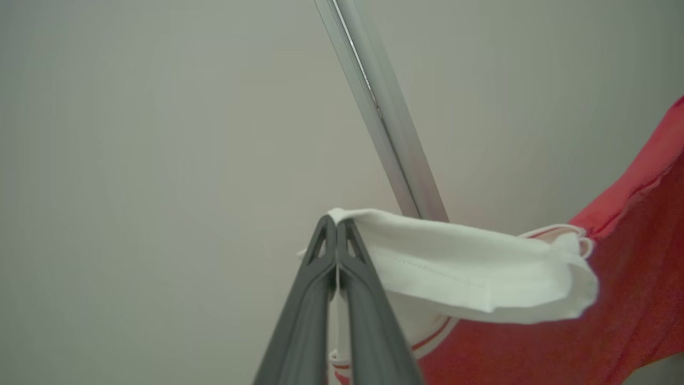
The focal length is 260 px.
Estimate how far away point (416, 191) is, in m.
0.424
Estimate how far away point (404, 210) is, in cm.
42.5
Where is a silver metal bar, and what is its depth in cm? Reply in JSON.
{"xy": [355, 36], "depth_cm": 35.7}
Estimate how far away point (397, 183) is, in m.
0.419
